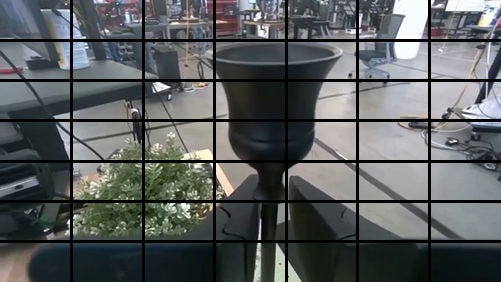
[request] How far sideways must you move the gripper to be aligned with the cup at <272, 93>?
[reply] Left by 0.004 m.
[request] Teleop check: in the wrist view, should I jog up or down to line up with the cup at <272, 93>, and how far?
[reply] Up by 0.043 m.
